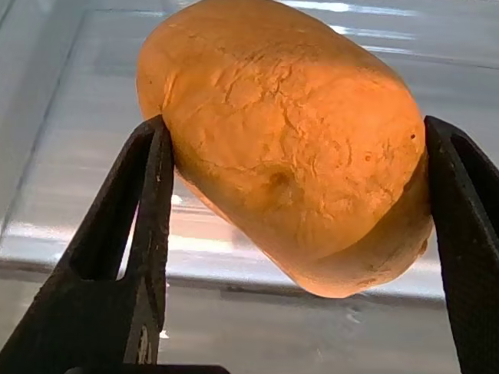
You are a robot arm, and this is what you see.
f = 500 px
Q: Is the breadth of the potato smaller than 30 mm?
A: no
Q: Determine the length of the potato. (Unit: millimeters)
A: Maybe 83 mm.
